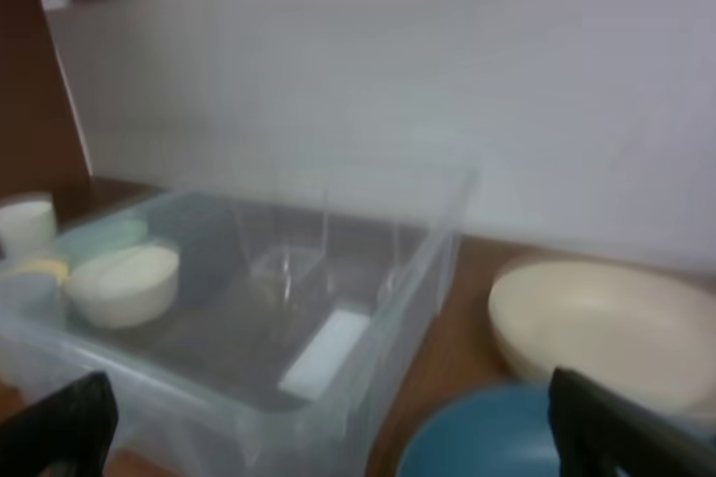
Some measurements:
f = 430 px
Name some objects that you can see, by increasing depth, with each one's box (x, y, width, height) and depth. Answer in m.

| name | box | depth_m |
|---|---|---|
| blue bowl | [398, 384, 162, 93] | 0.272 |
| white rectangular block | [278, 309, 92, 91] | 0.362 |
| white bowl | [65, 244, 114, 85] | 0.382 |

